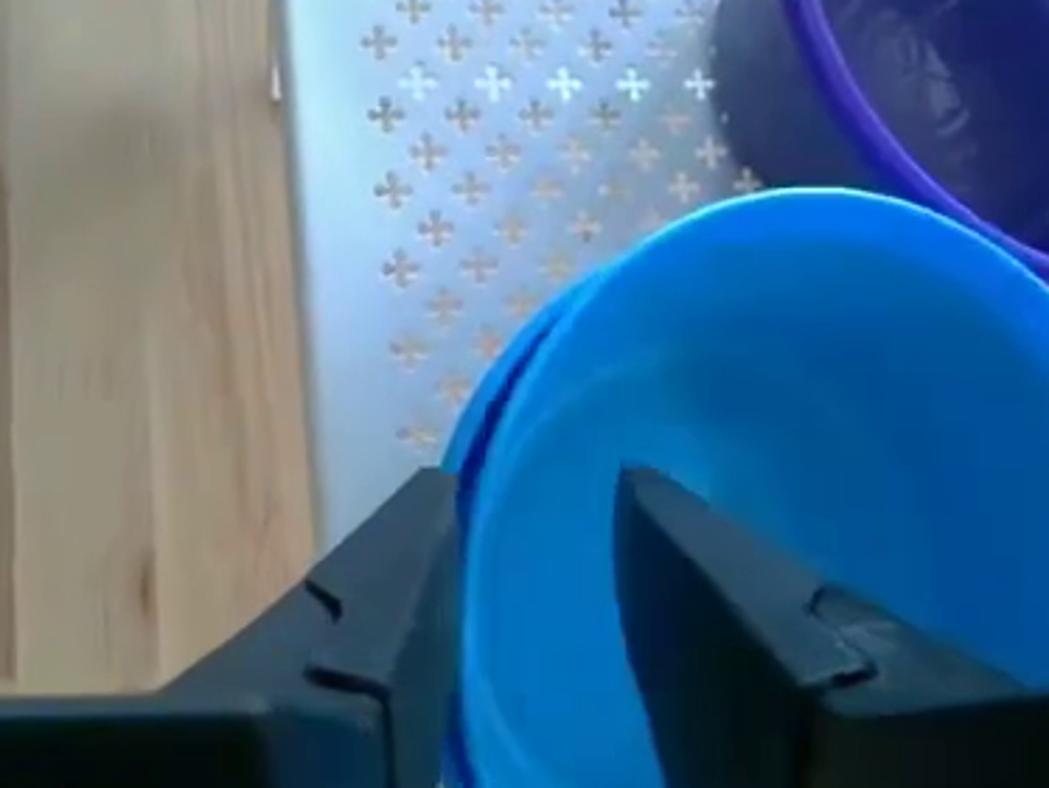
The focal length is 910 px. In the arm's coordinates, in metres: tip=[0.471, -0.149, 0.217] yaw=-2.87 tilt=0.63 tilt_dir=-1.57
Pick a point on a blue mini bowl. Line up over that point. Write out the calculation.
Blue mini bowl: at (834, 539)
Where the gripper would land: (370, 555)
Offset right in the image ≈ 0.070 m
Offset up in the image ≈ -0.001 m
Image right, in the arm's axes = (cos(yaw), sin(yaw)) = (cos(-2.87), sin(-2.87)) = (-0.963, -0.268)
Image up, in the arm's axes = (-sin(yaw), cos(yaw)) = (0.268, -0.963)
Move = offset right * image right + offset up * image up = 0.070 * (-0.963, -0.268) + (-0.001) * (0.268, -0.963) = (-0.068, -0.018) m
Goal = tip + move = (0.471, -0.149) + (-0.068, -0.018) = (0.403, -0.167) m
Length of the move = sqrt((-0.068)^2 + (-0.018)^2) = 0.070 m
Lined up to begin with (within 0.02 m)? 0.070 >= 0.02, so no
